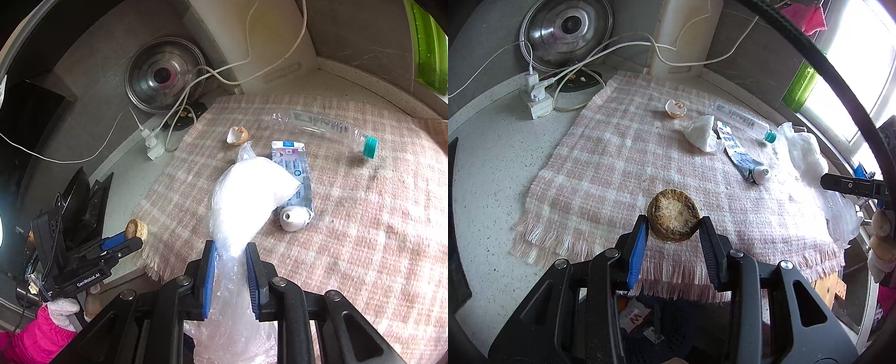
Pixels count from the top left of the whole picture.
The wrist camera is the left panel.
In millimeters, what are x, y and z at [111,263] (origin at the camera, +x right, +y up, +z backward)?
(-140, -96, -176)

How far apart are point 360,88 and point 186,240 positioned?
1.717 feet

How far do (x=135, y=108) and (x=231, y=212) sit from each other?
68.7 cm

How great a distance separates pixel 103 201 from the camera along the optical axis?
0.547 m

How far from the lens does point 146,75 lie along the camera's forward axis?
51.4 cm

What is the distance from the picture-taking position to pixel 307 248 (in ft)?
0.607

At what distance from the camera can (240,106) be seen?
445 millimetres

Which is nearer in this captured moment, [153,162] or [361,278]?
[361,278]

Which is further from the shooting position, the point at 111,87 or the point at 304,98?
the point at 111,87

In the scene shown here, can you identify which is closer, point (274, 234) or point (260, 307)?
point (260, 307)

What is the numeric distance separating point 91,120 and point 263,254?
764 millimetres

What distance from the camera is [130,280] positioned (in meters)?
0.321

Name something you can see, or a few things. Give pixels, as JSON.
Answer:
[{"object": "pink sleeve", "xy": [33, 342]}]

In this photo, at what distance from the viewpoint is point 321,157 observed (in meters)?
0.259

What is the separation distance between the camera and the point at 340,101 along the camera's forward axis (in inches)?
11.70

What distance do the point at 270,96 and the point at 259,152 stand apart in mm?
191

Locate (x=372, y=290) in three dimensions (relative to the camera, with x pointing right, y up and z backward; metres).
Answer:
(0.156, -0.109, -0.117)

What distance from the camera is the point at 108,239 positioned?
0.737ft
